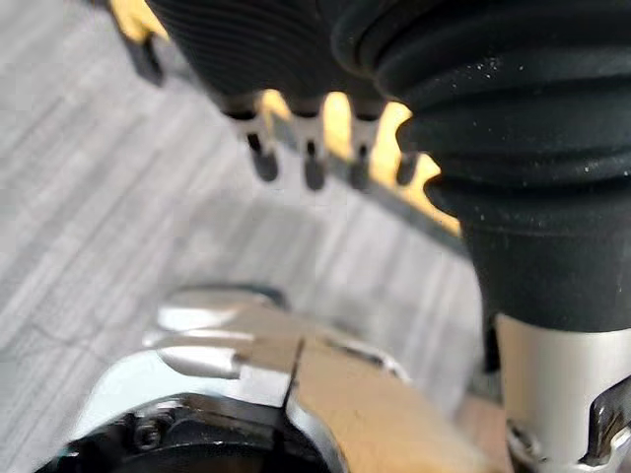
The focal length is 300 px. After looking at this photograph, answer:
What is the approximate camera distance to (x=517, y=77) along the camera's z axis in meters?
0.047

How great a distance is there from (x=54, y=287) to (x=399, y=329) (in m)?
0.620

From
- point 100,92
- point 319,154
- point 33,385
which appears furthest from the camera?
point 100,92

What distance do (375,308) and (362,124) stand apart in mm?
535

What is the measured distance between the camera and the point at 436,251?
697 millimetres

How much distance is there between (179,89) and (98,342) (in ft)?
1.601

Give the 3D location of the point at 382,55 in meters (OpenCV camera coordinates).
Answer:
(0.012, -0.039, 0.061)

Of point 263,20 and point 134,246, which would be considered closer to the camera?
point 263,20

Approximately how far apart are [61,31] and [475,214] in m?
0.825

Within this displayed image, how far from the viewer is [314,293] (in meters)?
0.595

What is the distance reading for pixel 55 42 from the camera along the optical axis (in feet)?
1.798

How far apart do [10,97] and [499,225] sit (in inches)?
30.67

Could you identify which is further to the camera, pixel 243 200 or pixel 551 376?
pixel 243 200

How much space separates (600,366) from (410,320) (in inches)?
23.56

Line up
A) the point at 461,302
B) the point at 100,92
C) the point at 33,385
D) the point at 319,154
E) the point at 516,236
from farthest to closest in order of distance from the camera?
1. the point at 461,302
2. the point at 100,92
3. the point at 33,385
4. the point at 319,154
5. the point at 516,236

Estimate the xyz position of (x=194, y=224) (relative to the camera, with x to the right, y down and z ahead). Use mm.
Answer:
(-242, -42, 557)

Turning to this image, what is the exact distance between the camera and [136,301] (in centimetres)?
50.6

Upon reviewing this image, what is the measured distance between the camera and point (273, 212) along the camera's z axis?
604 millimetres

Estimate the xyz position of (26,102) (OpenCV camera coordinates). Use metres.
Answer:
(-0.522, -0.251, 0.516)

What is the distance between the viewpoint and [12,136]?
0.501 metres

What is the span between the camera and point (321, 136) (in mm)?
151

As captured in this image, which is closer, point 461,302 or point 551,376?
point 551,376

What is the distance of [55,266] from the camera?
48.3cm
